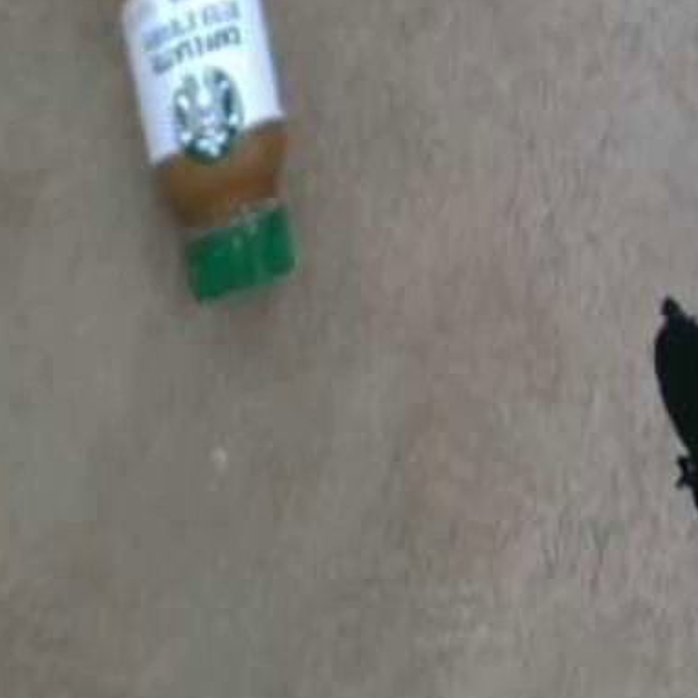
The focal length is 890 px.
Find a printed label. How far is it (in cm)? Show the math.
Location: (195, 22)
Opposite edges: (133, 74), (270, 51)
Apparent span = √((270 - 133)² + (74 - 51)²) = 139 px
Real span ≈ 4.8 cm
Distance from the camera = focal length × real span / apparent span = 890 × 4.8 / 139 = 30.7 cm
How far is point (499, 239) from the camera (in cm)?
37.5
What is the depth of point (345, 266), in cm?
36.0
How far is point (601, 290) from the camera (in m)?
0.384
